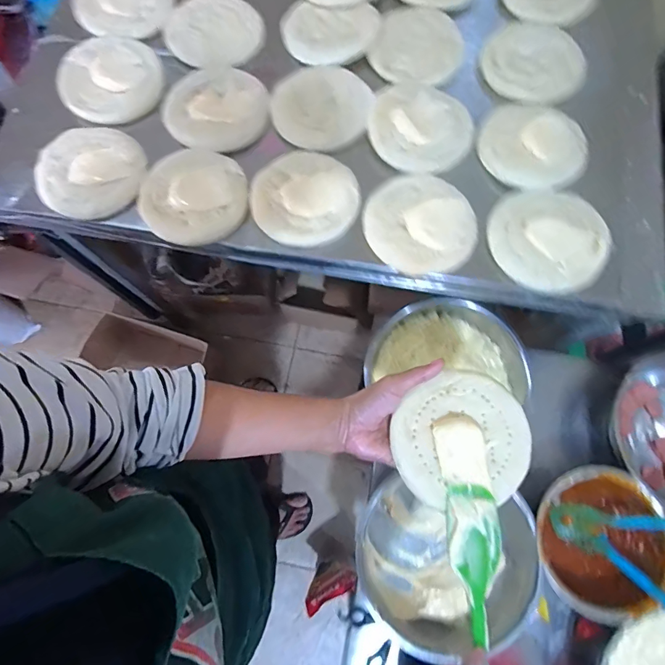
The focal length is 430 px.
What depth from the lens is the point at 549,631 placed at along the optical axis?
0.663 meters

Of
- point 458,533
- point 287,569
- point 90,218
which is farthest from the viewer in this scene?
point 287,569

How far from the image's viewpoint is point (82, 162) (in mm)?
591

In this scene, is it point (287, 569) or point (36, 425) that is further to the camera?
point (287, 569)

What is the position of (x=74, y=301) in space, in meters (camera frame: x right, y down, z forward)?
(-0.866, -0.104, 1.427)

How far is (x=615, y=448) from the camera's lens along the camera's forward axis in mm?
709

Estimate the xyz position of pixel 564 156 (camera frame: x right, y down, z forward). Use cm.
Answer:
(32.2, -24.5, 59.1)

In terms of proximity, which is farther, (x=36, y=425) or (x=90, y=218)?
(x=90, y=218)

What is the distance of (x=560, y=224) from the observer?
1.817ft

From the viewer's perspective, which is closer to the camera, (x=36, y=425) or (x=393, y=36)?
(x=36, y=425)

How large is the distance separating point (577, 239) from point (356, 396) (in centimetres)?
35.7

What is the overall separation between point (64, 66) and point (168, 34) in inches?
6.40

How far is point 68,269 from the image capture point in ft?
4.439

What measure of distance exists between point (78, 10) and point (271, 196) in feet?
1.566

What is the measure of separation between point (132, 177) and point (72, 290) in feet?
3.364

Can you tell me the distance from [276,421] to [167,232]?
1.060 ft

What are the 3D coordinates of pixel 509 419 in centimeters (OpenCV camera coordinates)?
(18.7, 9.2, 44.7)

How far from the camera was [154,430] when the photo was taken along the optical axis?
353 mm

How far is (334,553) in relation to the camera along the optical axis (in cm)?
115.4

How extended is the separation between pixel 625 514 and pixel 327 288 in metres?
0.851

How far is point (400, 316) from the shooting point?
711 millimetres

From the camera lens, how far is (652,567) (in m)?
0.629

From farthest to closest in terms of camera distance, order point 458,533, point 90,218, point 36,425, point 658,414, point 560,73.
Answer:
point 658,414, point 560,73, point 90,218, point 458,533, point 36,425
